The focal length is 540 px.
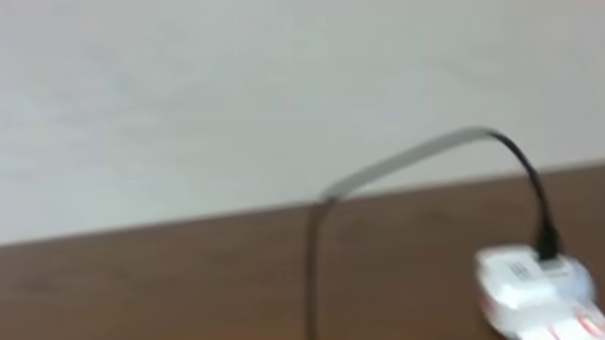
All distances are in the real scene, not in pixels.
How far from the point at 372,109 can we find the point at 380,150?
0.160 feet

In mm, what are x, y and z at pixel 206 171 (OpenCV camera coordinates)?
(-107, 3, 622)

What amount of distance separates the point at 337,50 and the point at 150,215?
0.954 feet

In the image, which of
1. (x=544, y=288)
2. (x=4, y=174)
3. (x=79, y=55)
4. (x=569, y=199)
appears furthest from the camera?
(x=4, y=174)

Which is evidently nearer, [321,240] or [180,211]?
[321,240]

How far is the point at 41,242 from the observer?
2.162ft

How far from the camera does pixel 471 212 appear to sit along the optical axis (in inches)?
21.26

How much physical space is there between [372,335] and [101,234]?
0.389 m

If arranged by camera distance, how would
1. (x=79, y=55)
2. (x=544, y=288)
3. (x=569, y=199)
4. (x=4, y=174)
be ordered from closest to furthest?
(x=544, y=288)
(x=569, y=199)
(x=79, y=55)
(x=4, y=174)

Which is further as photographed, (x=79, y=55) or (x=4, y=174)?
(x=4, y=174)

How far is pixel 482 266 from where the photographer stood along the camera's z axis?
14.89 inches

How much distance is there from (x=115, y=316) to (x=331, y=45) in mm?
334

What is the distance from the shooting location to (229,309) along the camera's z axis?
457mm

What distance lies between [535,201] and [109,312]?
16.91 inches

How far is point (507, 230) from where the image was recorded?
1.626 feet

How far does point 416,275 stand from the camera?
1.493 ft

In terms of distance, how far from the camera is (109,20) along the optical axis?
56.8 cm

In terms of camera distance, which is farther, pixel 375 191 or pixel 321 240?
pixel 375 191

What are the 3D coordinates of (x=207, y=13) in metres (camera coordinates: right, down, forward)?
(-0.093, -0.156, 0.561)

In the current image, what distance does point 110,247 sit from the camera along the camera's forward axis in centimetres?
61.2

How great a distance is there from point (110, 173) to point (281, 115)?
205 millimetres

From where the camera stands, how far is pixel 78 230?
655 millimetres

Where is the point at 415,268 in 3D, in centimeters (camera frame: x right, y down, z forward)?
(10.1, 8.8, 46.4)
